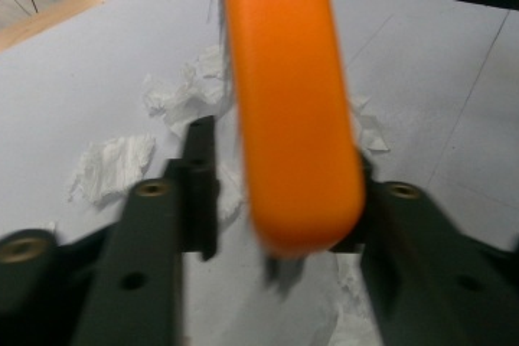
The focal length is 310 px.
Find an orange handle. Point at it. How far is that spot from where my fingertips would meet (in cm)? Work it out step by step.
Where the fingertips would meet: pixel (253, 159), depth ≈ 10.8 cm
Orange handle: pixel (303, 175), depth ≈ 7.6 cm
Ahead = object depth − fingertip depth = 7.6 − 10.8 = -3.2 cm
Right of the fingertips ≈ 1.1 cm
Down from the fingertips ≈ 0.5 cm
Straight-line distance = √(ahead² + right² + down²) = √((-3.2)² + 1.1² + 0.5²) = 3.4 cm
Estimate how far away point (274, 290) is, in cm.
15.4
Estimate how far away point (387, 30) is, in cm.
29.5
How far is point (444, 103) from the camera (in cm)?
22.9
